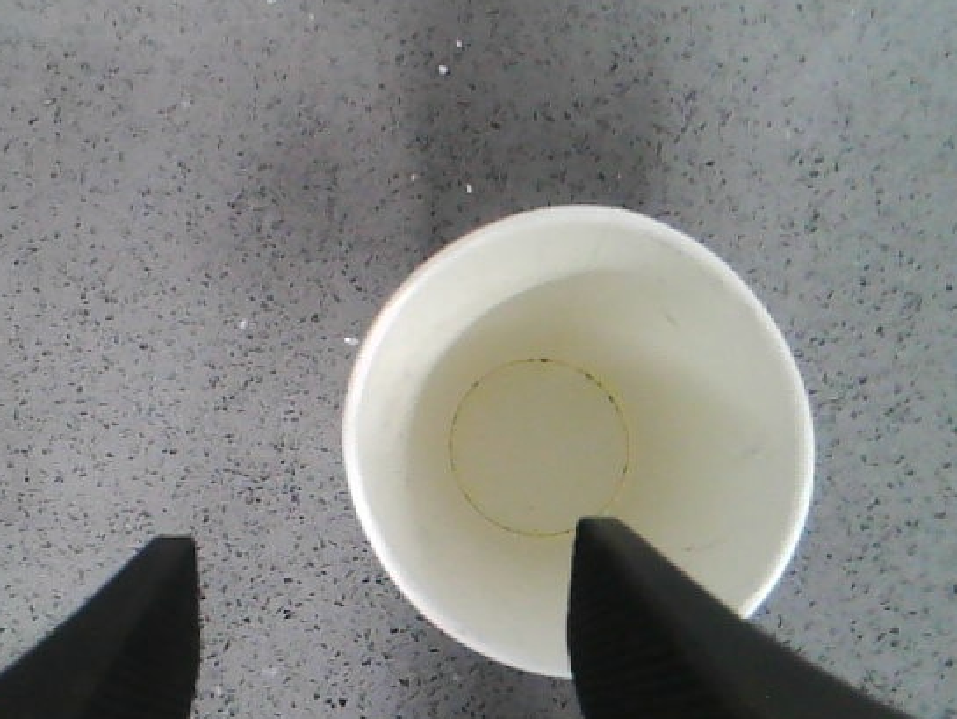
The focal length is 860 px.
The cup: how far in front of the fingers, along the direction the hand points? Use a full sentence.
Along where the gripper points, the separation between its tips and the cup is 16.8 centimetres.

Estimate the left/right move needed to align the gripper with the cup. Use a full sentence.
The left/right displacement of the cup relative to the tool tip is 6.8 centimetres right.

